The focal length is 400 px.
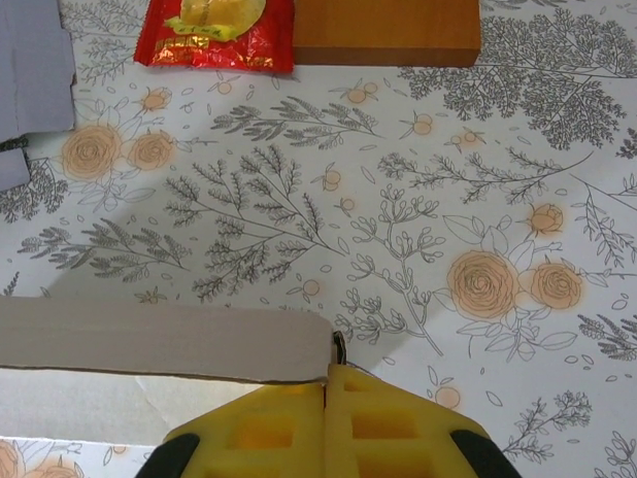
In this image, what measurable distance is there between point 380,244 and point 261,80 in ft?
0.454

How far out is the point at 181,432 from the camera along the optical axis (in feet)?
0.215

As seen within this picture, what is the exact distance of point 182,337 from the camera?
0.342 feet

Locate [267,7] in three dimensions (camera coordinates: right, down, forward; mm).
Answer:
(-34, -155, 266)

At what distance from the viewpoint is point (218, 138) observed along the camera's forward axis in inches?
10.31

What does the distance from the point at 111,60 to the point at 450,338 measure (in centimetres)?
29.3

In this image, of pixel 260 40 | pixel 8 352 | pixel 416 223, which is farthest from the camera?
pixel 260 40

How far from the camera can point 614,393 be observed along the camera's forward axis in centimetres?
21.0

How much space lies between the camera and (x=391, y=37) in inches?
10.04

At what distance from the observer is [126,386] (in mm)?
94

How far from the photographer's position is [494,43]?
27.0 centimetres

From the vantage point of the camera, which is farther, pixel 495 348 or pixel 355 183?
pixel 355 183

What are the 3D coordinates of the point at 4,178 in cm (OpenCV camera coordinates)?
(-20.4, -3.9, 25.8)

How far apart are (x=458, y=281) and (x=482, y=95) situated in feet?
0.411

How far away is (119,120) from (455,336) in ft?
0.833

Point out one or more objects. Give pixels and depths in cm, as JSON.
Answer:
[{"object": "wooden block", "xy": [386, 25], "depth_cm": 25.8}, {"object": "red packet", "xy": [216, 28], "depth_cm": 26.6}]

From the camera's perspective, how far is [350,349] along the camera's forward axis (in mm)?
222

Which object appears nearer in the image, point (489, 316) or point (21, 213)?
point (489, 316)
